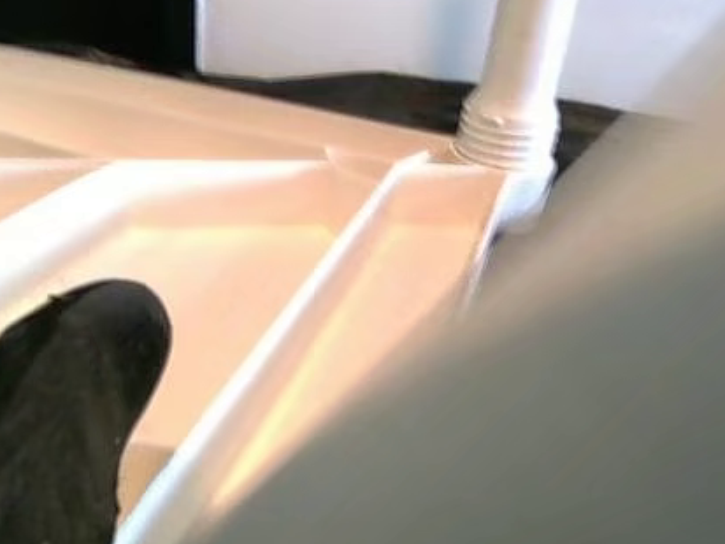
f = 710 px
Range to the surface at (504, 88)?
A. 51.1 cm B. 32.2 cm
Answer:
B. 32.2 cm
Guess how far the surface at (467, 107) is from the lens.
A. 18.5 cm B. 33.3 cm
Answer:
B. 33.3 cm
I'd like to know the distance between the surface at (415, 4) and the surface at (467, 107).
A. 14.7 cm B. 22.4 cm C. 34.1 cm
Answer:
B. 22.4 cm
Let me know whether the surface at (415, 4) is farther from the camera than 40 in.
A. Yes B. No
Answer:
B. No
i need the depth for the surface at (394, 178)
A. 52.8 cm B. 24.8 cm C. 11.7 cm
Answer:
B. 24.8 cm
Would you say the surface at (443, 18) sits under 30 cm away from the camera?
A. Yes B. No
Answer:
B. No
